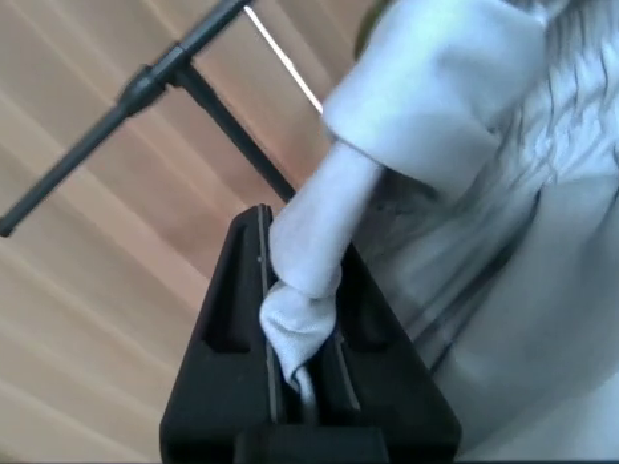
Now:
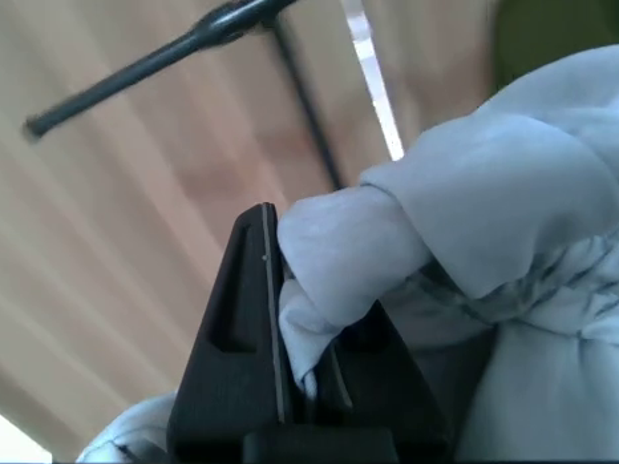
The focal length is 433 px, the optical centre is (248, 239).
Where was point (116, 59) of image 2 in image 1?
[72, 142]
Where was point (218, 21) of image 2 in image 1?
[139, 87]
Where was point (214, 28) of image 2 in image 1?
[140, 92]
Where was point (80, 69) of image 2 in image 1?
[43, 160]
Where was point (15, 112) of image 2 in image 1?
out of view
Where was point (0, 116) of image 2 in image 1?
out of view
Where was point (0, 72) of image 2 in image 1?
out of view
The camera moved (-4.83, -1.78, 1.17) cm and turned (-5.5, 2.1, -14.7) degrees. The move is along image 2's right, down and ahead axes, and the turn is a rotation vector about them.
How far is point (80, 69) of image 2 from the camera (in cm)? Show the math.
Match in image 1: (43, 160)
Lens distortion: small
With the camera's turn undone = (43, 160) rotated by (5.5, -2.1, 14.7) degrees = (51, 60)
Shift in x = 51 − 80 = -29 px
Pixels from centre = 51 − 248 = -197 px
Depth = (focal length × move right − pixels from centre × move ahead) ÷ shift = (433 × (-4.83) − (-197) × 1.17) ÷ (-29) = (-2091.39 − (-230.49)) ÷ (-29) = -1860.9 ÷ (-29) = 64.2 cm
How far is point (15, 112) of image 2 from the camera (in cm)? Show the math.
Match in image 1: out of view, so can't triangulate
Estimated depth ≈ 69.5 cm
